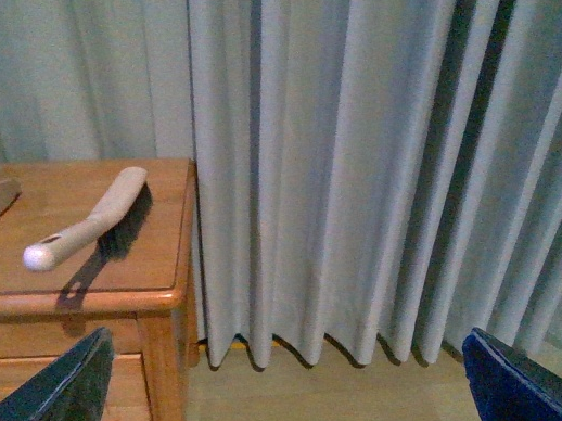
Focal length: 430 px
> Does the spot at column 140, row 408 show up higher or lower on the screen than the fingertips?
Lower.
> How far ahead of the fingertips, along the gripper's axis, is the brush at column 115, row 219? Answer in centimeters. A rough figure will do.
35 cm.
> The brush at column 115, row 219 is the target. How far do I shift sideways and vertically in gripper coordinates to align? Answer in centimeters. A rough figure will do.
Left by 16 cm / down by 14 cm.
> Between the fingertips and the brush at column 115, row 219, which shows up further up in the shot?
The brush at column 115, row 219.
